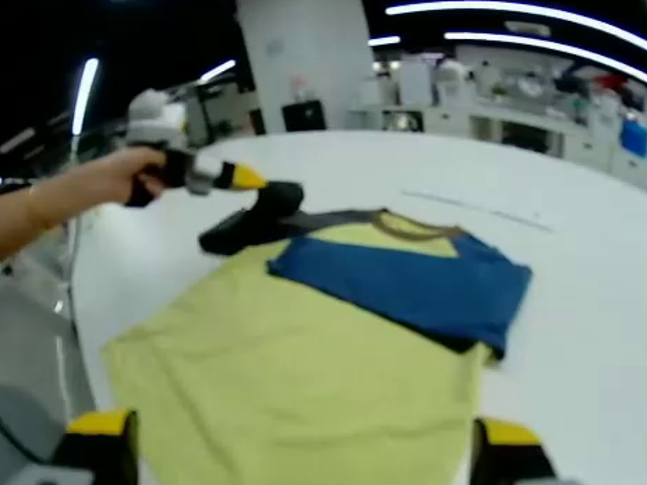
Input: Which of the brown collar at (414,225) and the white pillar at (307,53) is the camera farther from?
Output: The white pillar is further.
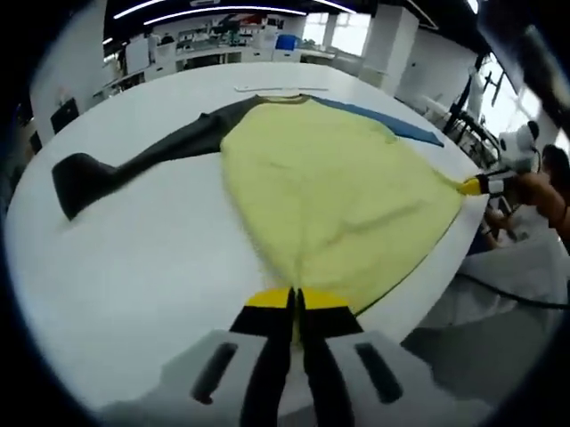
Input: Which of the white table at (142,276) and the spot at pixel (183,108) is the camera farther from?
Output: The spot at pixel (183,108) is further.
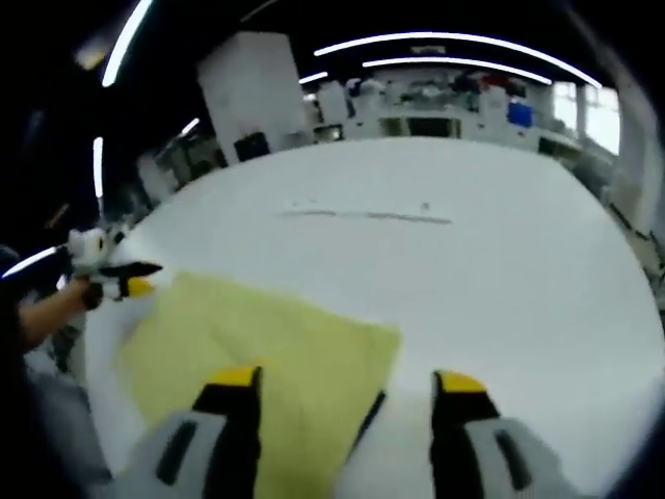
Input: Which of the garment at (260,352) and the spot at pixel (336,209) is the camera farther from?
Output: The spot at pixel (336,209) is further.
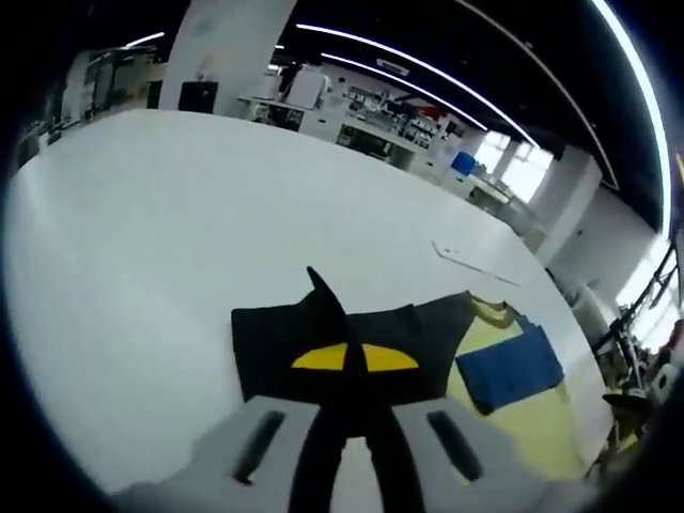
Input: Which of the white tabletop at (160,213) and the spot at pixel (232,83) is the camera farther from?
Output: The spot at pixel (232,83) is further.
